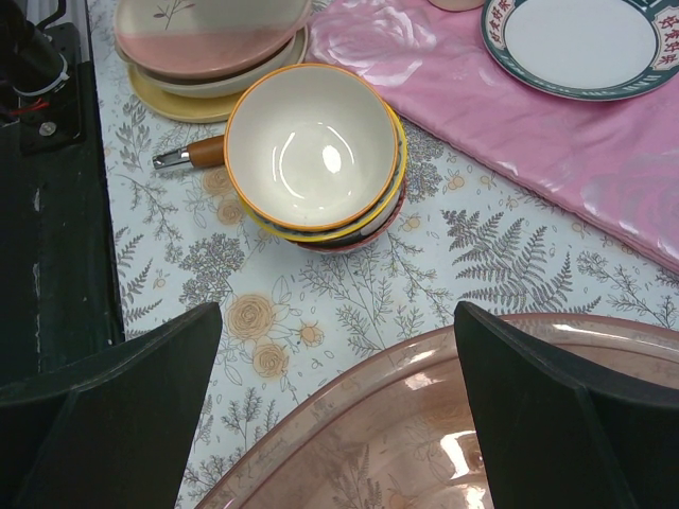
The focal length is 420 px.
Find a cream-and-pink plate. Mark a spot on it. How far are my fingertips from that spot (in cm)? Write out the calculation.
Where the fingertips would meet: pixel (336, 312), depth ≈ 14.9 cm
Cream-and-pink plate: pixel (196, 39), depth ≈ 41.3 cm
Ahead = object depth - fingertip depth = 41.3 - 14.9 = 26.4 cm
Right of the fingertips ≈ -14.2 cm
Down from the fingertips ≈ -23.9 cm
Total distance = √(ahead² + right² + down²) = √(26.4² + (-14.2)² + (-23.9)²) = 38.3 cm
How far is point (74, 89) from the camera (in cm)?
47.5
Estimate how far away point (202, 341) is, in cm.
13.0
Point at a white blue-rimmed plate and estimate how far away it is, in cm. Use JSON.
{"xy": [588, 50], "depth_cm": 42.0}
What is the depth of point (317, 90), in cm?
27.9
